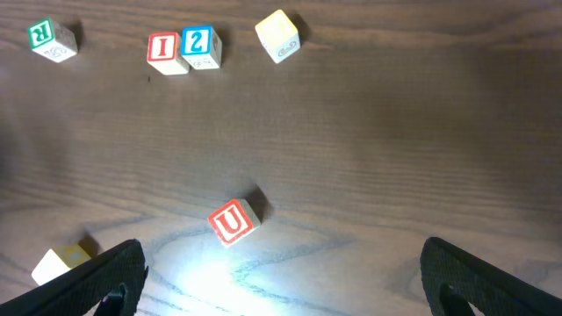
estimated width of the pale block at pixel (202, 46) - 3.8 centimeters.
